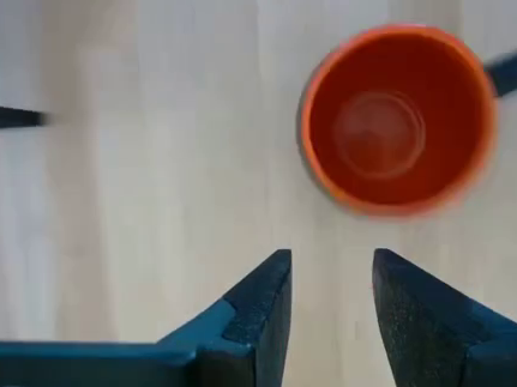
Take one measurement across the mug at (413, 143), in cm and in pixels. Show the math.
Actual size ~ 8.5 cm
Edge pixels: (400, 215), (435, 27)
Size in pixels = sqrt((435 - 400)**2 + (215 - 27)**2) = 191 px
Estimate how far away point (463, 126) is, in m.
0.20
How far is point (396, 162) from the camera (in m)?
0.27
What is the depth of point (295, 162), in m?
0.29
